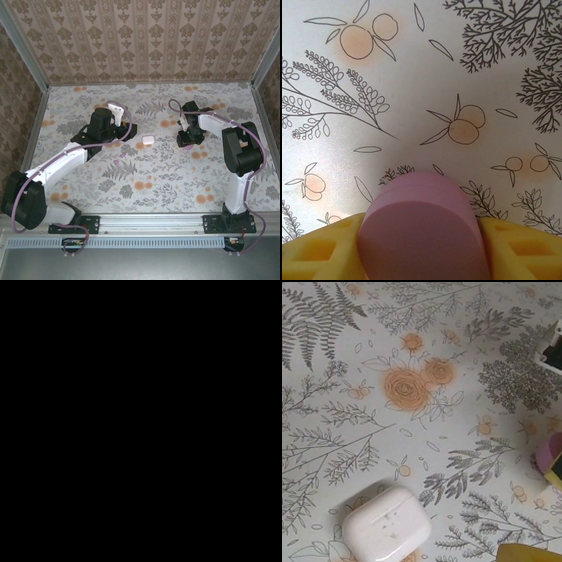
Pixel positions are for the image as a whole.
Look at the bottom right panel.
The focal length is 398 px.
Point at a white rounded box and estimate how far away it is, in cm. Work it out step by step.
Position in the image: (387, 528)
Opposite edges: (352, 554), (419, 505)
Size in the image = sqrt((419 - 352)**2 + (554 - 505)**2) = 83 px
Actual size ~ 5.6 cm
Depth = focal length * actual size / size in the image = 398 * 5.6 / 83 = 26.9 cm
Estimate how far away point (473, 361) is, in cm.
38.9
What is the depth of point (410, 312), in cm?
39.9
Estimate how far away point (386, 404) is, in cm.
33.6
